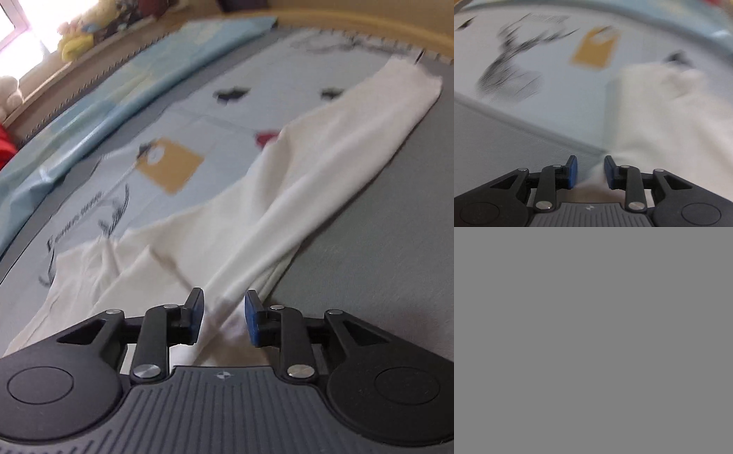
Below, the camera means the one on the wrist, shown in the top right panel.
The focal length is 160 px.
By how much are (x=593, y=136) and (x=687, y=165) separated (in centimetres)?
13.3

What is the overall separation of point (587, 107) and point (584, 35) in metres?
0.166

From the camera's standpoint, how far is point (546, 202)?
6.0cm

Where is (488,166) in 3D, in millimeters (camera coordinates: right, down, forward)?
(-138, 68, 165)

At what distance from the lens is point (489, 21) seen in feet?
1.066

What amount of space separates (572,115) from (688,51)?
1.055ft

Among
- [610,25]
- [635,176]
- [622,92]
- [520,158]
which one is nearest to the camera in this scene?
[635,176]

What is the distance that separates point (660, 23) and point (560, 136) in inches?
15.60

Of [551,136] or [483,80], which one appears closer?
[551,136]

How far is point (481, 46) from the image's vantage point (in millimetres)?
270

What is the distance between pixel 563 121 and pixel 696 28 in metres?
0.470

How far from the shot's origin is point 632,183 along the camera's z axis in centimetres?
7.9

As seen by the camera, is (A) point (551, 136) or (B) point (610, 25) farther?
(B) point (610, 25)

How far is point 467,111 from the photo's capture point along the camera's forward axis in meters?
0.197

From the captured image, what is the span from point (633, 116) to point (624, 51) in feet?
0.497

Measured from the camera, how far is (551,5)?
355 mm

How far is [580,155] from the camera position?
0.185m

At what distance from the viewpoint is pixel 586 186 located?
160mm

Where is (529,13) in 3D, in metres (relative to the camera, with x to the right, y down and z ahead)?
(-0.171, -0.271, 0.335)

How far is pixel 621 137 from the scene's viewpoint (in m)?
0.182

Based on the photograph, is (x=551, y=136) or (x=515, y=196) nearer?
(x=515, y=196)

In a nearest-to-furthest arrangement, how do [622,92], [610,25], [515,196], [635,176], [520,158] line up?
[515,196]
[635,176]
[520,158]
[622,92]
[610,25]

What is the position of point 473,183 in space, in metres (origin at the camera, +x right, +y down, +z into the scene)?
(-0.161, 0.092, 0.150)
